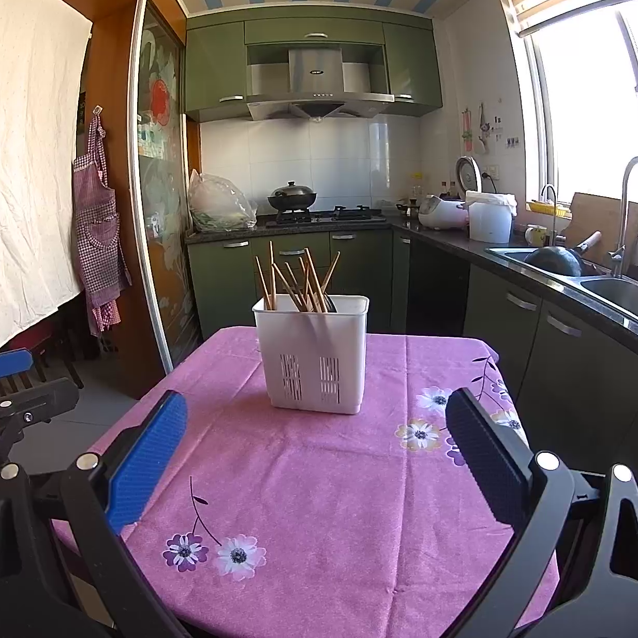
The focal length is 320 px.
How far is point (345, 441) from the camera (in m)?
0.382
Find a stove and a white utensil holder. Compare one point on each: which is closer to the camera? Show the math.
Stove: at (362, 213), depth ≈ 208.2 cm
White utensil holder: at (313, 356), depth ≈ 40.3 cm
Depths: 40.3 < 208.2
Answer: white utensil holder
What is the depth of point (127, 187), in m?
1.143
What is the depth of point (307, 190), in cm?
197.2
